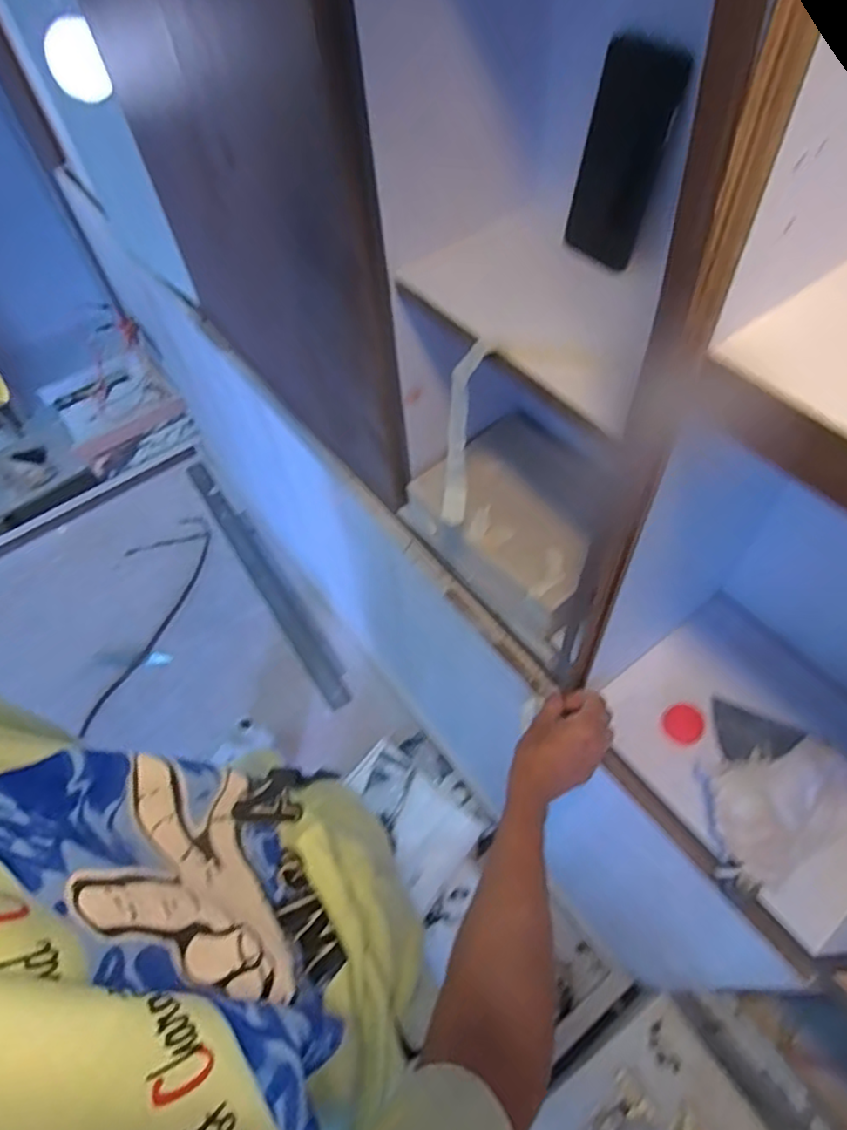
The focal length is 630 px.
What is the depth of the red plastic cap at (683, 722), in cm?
69.4
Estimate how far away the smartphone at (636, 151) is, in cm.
56.3
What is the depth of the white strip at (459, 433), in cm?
61.0
